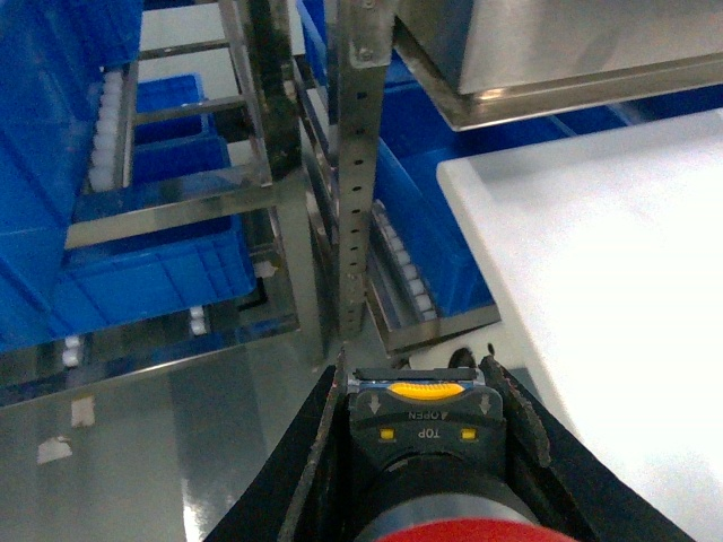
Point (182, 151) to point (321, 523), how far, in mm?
roughly 1024 mm

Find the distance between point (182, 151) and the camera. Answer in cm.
roughly 96.2 cm

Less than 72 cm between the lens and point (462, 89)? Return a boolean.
true

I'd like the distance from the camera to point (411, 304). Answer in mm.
roughly 794 mm

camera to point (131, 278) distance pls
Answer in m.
roughly 0.756 m

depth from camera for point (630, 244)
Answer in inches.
roughly 16.0 in

